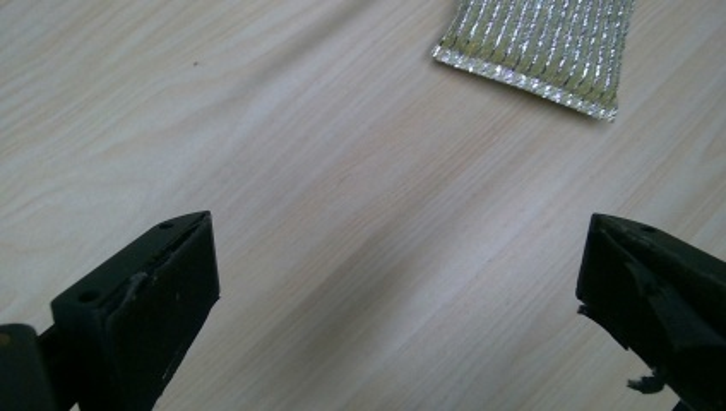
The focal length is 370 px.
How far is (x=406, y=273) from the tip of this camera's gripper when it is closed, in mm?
59

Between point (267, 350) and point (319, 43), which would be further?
point (319, 43)

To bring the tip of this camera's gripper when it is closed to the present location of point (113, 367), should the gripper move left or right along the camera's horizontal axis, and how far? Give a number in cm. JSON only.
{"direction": "left", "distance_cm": 4.9}

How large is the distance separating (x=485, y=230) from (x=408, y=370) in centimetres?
7.2

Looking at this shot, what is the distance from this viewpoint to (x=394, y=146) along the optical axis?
0.580ft

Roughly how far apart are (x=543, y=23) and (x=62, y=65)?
23.6 cm

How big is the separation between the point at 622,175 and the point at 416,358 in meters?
0.136

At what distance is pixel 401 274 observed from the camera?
16.7cm

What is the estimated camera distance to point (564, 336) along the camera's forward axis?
16.9cm

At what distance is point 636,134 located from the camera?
0.189 m

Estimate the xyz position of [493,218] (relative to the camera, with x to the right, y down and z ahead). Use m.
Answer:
(0.062, 0.006, 0.175)

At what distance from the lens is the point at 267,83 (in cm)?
17.6

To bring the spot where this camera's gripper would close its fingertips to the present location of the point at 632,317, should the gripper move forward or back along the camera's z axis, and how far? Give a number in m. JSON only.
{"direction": "back", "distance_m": 0.039}

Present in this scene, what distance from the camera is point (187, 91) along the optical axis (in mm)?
172

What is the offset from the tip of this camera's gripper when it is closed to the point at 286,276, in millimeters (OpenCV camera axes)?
(-43, 23, 49)

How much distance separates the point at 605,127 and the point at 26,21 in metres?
0.283

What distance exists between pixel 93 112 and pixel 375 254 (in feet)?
0.468

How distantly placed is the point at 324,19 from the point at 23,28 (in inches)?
5.42

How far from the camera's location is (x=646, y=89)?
0.635 feet

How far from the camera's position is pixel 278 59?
0.178 meters

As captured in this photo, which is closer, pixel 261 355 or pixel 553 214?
pixel 261 355

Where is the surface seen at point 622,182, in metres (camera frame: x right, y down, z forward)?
(0.129, -0.012, 0.184)

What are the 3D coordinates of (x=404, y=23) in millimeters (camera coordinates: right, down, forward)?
(21, -93, 188)

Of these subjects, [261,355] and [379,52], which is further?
[379,52]

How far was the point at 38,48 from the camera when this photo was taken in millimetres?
169
